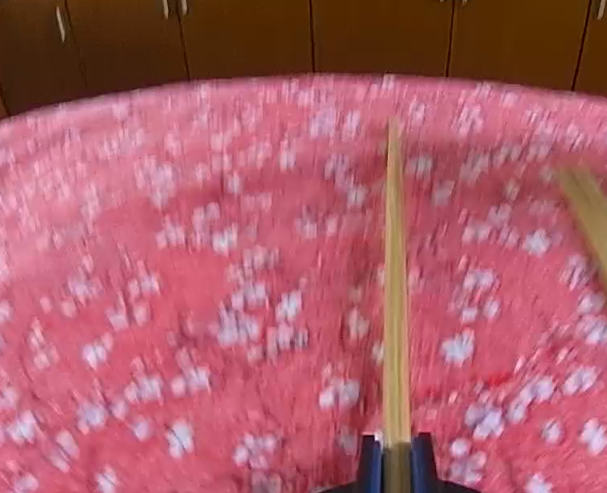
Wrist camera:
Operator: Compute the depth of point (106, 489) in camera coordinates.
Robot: Approximately 12.8 centimetres.
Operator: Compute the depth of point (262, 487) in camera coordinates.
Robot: Approximately 12.5 centimetres.
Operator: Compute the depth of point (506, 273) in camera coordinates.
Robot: Approximately 17.8 centimetres.
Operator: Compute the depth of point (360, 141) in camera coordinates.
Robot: Approximately 26.2 centimetres.
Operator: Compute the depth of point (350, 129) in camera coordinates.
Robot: Approximately 27.3 centimetres.
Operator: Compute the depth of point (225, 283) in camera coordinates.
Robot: Approximately 18.8 centimetres.
